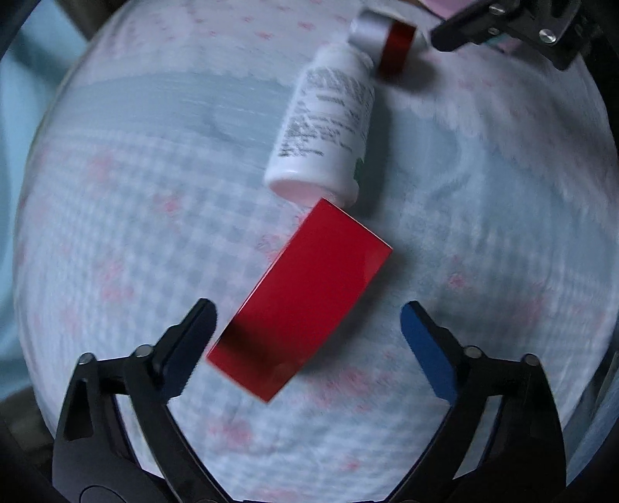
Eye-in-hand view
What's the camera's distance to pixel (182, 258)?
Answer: Approx. 0.135 metres
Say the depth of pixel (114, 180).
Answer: Approx. 0.140 metres
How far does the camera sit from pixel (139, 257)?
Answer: Approx. 0.137 metres
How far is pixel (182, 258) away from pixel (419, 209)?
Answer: Approx. 0.150 metres
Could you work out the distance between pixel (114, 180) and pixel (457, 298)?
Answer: Approx. 0.267 metres
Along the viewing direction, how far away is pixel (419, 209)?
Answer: Approx. 0.131 metres
